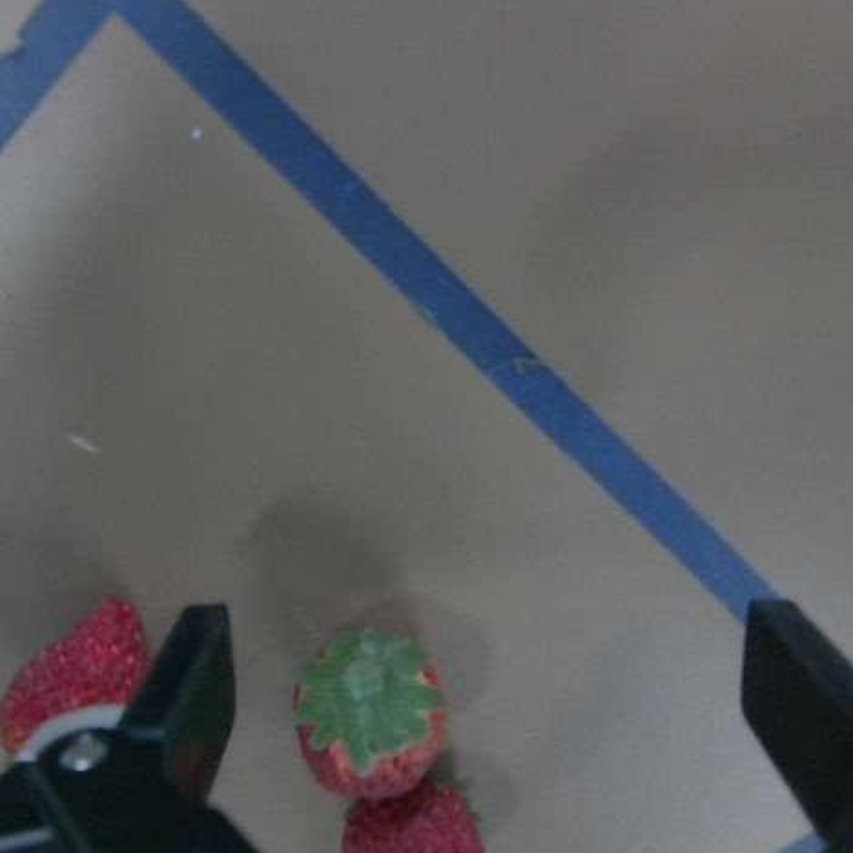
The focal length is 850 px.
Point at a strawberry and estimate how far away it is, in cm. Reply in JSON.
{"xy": [369, 704], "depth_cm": 16.4}
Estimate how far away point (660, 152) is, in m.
0.149
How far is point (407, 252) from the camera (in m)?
0.157
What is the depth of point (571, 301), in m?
0.159
